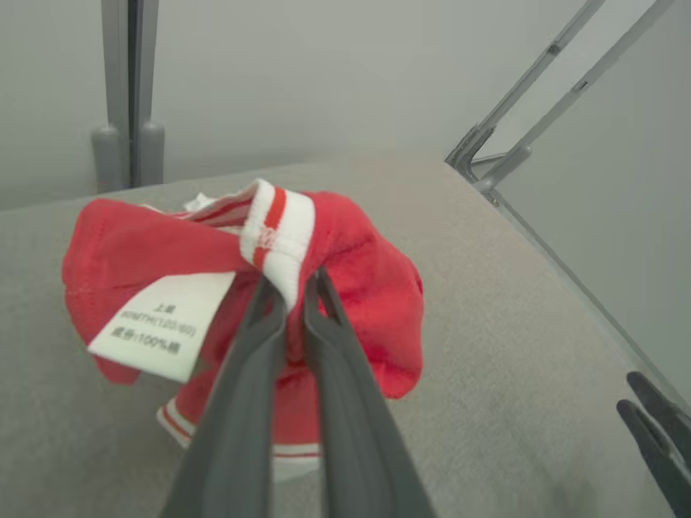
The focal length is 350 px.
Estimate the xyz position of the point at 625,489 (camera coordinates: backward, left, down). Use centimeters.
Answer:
(-36.8, -27.4, 22.7)

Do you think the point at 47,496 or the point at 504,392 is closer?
the point at 47,496

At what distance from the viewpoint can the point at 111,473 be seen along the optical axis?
0.185 m

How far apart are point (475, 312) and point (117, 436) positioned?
344mm

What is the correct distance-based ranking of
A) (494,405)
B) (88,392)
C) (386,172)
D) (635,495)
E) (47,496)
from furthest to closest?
(386,172), (635,495), (494,405), (88,392), (47,496)

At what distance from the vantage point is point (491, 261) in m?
0.471

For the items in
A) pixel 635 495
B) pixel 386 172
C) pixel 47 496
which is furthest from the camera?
pixel 386 172

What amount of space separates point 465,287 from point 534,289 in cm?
12.4

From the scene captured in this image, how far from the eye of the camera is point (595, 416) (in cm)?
40.1

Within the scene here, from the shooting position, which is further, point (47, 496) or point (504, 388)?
point (504, 388)

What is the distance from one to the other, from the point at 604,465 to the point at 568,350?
120 millimetres

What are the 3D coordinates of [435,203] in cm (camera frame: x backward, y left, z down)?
(-50.1, -12.3, -7.7)

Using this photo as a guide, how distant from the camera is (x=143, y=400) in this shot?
213 millimetres

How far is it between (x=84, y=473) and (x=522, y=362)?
1.278ft

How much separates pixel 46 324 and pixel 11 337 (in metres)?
0.021

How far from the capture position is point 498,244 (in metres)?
0.506

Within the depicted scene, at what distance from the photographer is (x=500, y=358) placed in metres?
0.376

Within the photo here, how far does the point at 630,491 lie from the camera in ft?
1.216

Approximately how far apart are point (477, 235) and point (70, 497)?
48.4 centimetres

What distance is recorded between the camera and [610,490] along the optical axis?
0.359 meters

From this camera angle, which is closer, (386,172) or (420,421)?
(420,421)

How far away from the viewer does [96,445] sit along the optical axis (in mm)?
189

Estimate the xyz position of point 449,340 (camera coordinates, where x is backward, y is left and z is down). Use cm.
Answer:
(-35.5, -9.9, 7.9)
